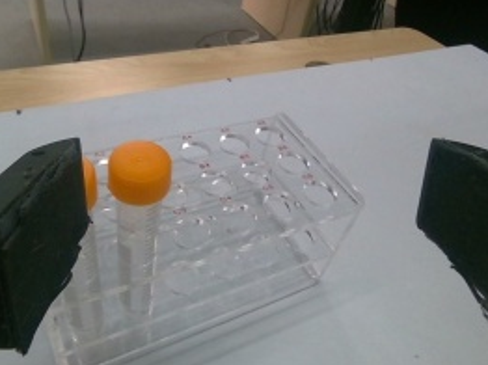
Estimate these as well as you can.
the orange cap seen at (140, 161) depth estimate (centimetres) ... 13.2
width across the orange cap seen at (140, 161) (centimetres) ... 2.0
